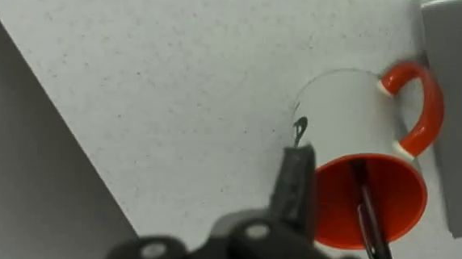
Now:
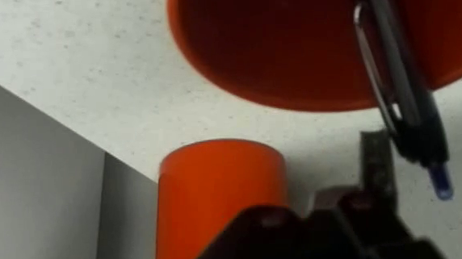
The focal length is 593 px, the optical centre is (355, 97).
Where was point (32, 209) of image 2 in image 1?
out of view
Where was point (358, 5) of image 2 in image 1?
[359, 205]
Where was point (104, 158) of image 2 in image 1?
out of view
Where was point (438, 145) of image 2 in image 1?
out of view
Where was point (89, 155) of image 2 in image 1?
out of view
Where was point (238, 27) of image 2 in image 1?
hidden
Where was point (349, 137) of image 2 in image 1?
out of view
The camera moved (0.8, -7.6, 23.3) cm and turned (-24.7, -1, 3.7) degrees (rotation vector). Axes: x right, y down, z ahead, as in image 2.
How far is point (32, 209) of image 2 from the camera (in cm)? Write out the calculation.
In image 1: out of view, so can't triangulate
Depth: about 37.5 cm
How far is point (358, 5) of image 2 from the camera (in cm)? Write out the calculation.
In image 1: (359, 205)
Lens distortion: small
With the camera's turn undone = (359, 205) rotated by (24.7, 1, -3.7) degrees = (368, -56)
Disparity in y = -56 - 5 = -61 px
Pixels from centre = -56 - 97 = -153 px
Depth = (focal length * move down - pixels from centre * move ahead) / disparity = (593 * (-7.6) - (-153) * 23.3) / (-61) = (-4506.8 - (-3564.9)) / (-61) = -941.9 / (-61) = 15.4 cm
